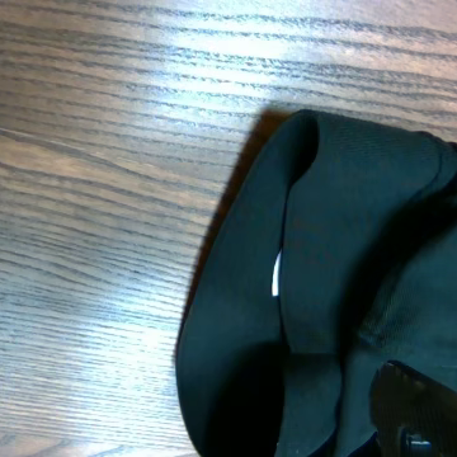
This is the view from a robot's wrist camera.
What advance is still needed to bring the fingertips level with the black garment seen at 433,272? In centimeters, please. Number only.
8.5
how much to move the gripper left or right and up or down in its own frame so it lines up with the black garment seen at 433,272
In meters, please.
0.114 right / 0.025 down
